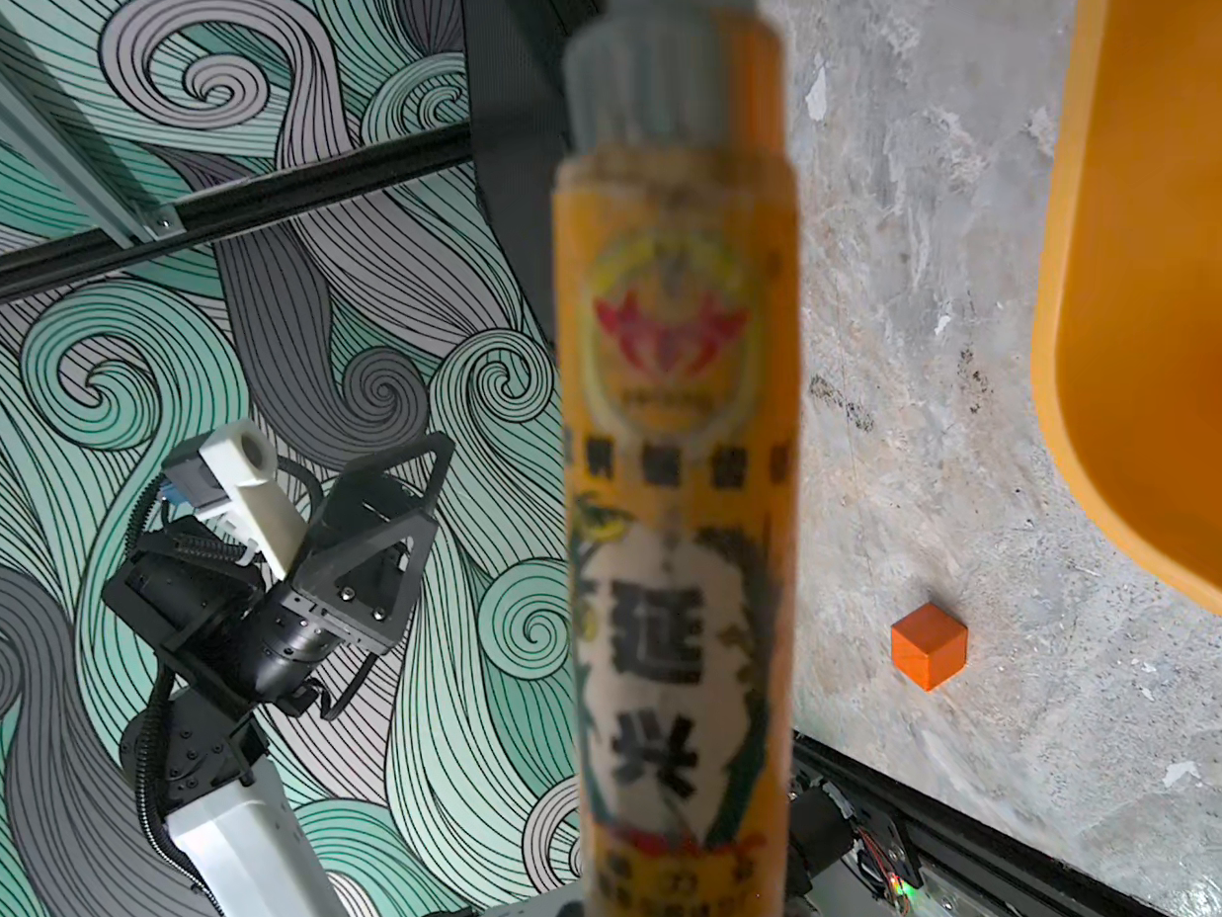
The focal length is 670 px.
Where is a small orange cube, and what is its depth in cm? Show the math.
Location: (926, 637)
Opposite edges: (898, 668), (960, 623)
Span in pixels = sqrt((960 - 898)^2 + (668 - 623)^2) = 77 px
True span: about 4.0 cm
Distance = focal length * true span / span in pixels = 670 * 4.0 / 77 = 34.8 cm
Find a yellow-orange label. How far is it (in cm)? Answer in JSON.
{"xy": [694, 494], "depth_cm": 4.9}
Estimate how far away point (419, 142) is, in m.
0.748
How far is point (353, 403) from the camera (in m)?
0.774
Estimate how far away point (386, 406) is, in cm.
78.8
